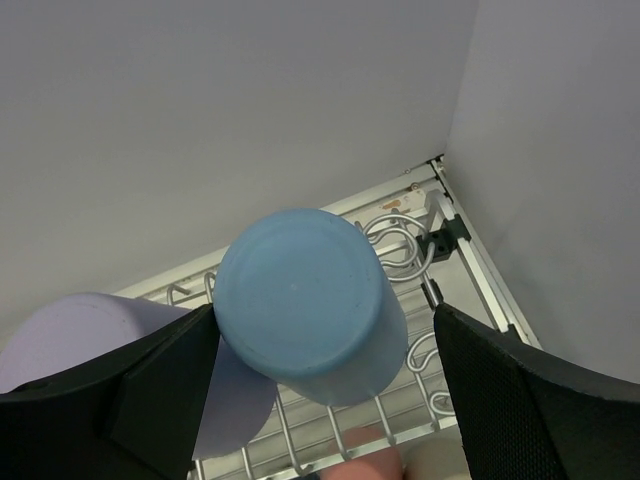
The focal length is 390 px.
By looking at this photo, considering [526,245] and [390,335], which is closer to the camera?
[390,335]

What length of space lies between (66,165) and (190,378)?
32.1 centimetres

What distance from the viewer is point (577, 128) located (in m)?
0.304

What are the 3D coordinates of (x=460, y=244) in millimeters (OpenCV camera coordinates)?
(86, -1, 256)

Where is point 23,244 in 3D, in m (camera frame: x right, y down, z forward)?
(-0.325, -0.002, 0.414)

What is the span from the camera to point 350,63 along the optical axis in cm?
35.7

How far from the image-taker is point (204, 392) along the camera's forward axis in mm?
125

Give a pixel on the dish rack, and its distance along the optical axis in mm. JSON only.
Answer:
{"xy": [487, 275], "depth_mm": 253}

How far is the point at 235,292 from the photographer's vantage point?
0.137m

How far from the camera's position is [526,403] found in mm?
73

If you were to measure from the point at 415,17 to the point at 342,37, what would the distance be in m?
0.068

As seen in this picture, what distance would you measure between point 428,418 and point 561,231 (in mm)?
247

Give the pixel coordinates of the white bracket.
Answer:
(422, 203)

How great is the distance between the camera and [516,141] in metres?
0.386

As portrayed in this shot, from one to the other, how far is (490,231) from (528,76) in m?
0.218

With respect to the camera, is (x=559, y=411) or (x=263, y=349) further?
(x=263, y=349)

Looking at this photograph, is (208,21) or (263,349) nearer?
(263,349)

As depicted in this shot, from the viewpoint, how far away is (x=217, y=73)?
31.8cm

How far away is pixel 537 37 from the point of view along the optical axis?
308 millimetres
